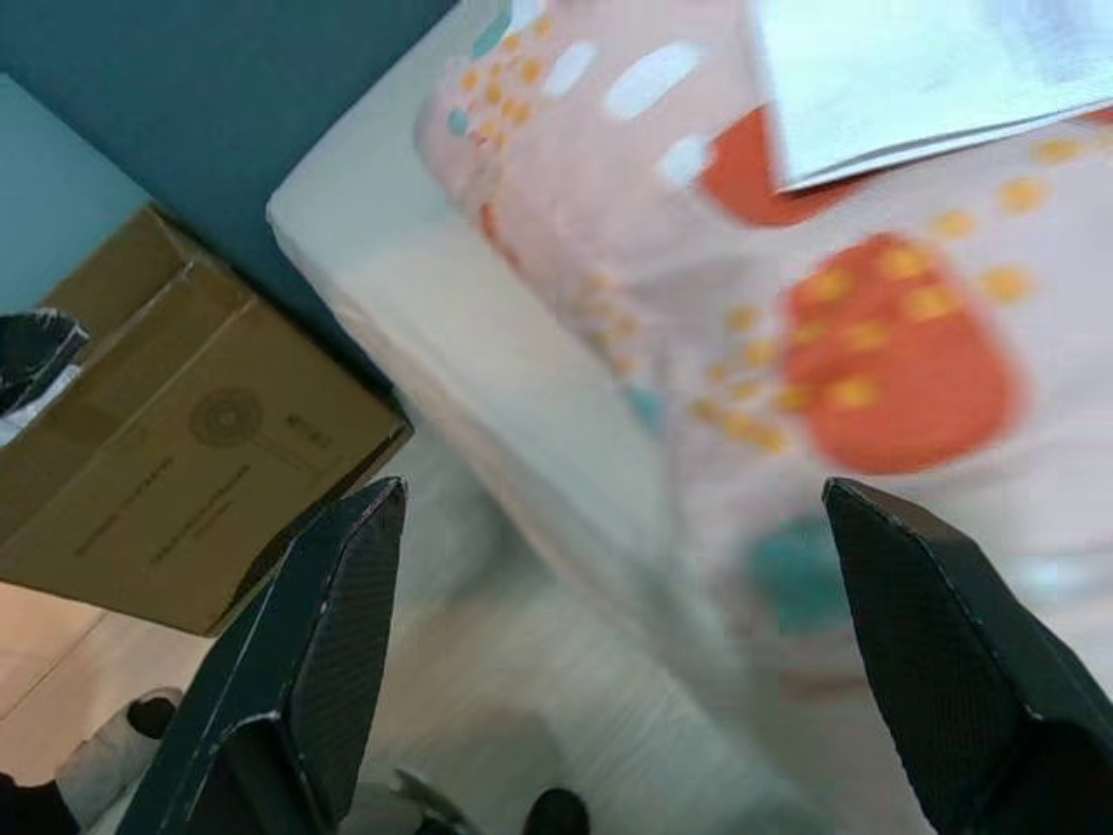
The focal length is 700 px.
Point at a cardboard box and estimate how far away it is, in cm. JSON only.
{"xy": [174, 454], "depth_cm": 83.0}
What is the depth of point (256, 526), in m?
0.935
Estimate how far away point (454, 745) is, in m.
0.809
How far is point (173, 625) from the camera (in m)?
0.931
